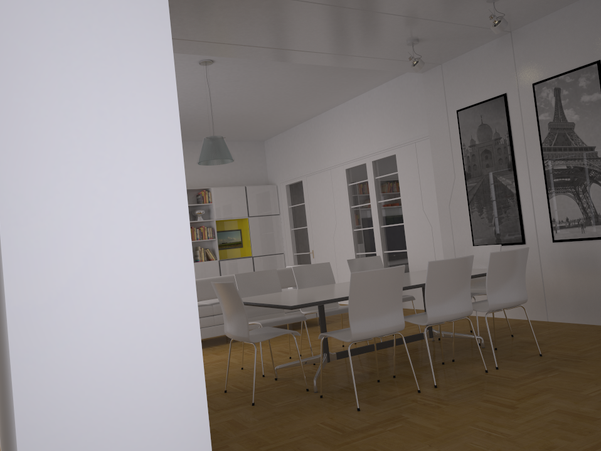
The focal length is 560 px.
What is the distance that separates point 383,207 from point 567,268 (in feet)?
11.1

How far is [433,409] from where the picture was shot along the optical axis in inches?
142

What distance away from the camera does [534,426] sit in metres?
3.14

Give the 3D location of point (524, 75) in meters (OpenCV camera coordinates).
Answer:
(2.53, -1.70, 6.27)

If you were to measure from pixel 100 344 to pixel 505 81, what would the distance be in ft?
20.7

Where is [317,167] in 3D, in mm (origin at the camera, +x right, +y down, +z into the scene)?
(325, -1088, 10462)

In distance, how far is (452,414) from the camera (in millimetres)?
3490

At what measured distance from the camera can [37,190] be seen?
1.17 m

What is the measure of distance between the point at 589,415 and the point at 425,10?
156 inches

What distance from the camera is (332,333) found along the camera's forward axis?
162 inches

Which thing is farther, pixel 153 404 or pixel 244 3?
pixel 244 3

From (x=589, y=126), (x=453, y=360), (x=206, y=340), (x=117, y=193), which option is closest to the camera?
(x=117, y=193)

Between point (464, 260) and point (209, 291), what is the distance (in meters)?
3.64

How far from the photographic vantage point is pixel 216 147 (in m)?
6.58

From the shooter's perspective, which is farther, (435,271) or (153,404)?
(435,271)

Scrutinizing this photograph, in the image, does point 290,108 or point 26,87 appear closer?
point 26,87

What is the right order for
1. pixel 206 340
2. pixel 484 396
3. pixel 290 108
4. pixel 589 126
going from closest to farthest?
pixel 484 396 → pixel 589 126 → pixel 206 340 → pixel 290 108

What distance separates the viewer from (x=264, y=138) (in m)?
12.0

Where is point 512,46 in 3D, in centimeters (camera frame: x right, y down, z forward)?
(244, -207, 638)

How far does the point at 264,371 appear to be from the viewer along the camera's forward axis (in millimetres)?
5282

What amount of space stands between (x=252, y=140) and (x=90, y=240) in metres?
11.0

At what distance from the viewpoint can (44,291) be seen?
1.16 meters

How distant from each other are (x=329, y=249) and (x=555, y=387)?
21.9 feet
